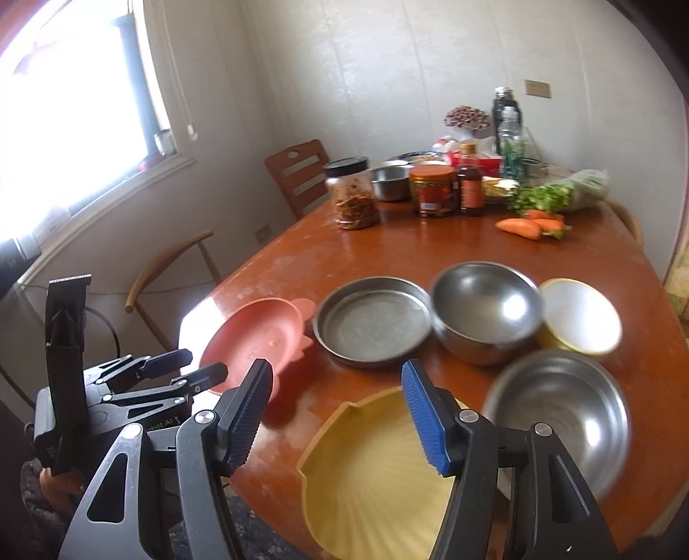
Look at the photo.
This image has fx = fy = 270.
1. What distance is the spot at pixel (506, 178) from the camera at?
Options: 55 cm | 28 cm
55 cm
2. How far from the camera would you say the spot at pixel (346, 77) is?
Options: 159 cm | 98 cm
98 cm
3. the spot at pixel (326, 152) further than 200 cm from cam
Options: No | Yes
No
